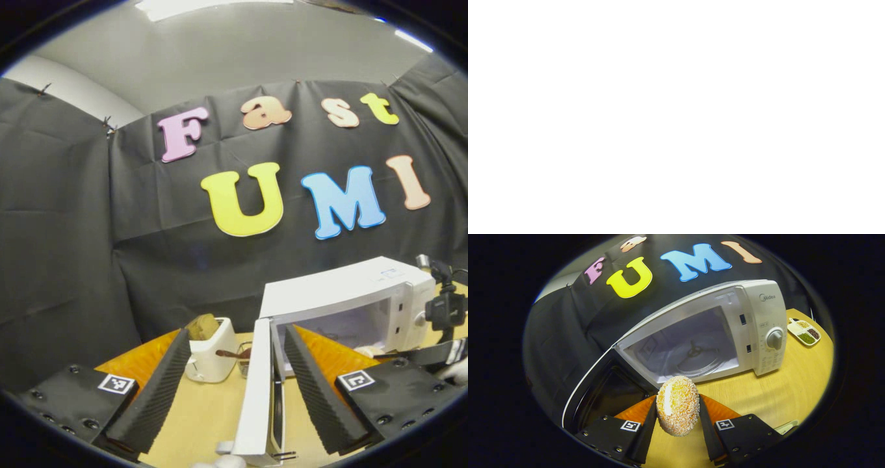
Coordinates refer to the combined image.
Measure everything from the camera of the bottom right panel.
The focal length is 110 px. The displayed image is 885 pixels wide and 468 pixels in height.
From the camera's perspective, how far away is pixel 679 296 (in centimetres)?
49.7

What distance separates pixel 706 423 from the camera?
0.075 m

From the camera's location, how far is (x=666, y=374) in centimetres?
31.4

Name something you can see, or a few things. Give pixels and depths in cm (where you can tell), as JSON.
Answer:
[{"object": "crumb-coated bread roll", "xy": [677, 405], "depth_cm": 10.7}, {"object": "open microwave oven", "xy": [702, 335]}]

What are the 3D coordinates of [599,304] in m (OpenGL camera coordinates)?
(-0.601, 0.431, -0.560)

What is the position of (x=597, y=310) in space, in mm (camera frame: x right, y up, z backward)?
(-639, 389, -590)

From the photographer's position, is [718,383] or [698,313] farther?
[718,383]

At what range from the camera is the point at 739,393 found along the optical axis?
0.684ft

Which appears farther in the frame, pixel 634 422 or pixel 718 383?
pixel 718 383

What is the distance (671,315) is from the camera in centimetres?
15.7

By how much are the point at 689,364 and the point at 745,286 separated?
26.8 centimetres

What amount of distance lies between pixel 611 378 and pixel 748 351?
31.4cm

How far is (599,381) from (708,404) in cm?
20.8

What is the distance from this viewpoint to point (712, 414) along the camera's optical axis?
0.286 feet

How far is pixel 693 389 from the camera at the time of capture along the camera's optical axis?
0.421 ft

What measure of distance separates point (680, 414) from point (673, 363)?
0.794 feet

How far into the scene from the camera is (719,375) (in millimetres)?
251

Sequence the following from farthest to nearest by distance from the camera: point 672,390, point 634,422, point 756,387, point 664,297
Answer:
1. point 664,297
2. point 756,387
3. point 672,390
4. point 634,422
